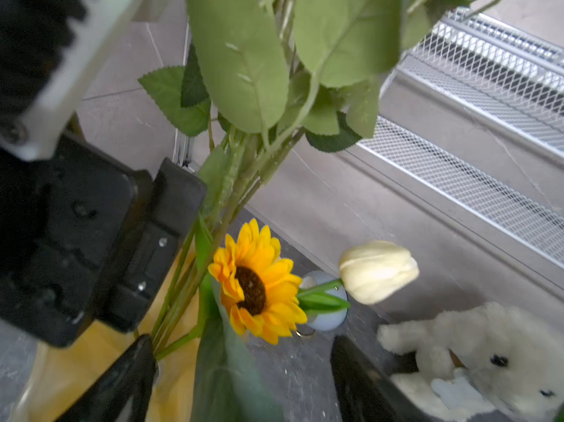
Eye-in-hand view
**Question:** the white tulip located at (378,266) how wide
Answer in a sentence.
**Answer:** The white tulip located at (378,266) is roughly 5 cm across.

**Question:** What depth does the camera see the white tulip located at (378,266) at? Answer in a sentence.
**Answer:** The range from the camera to the white tulip located at (378,266) is 16 cm.

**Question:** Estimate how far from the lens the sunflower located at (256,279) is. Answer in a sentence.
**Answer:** The sunflower located at (256,279) is at a depth of 16 cm.

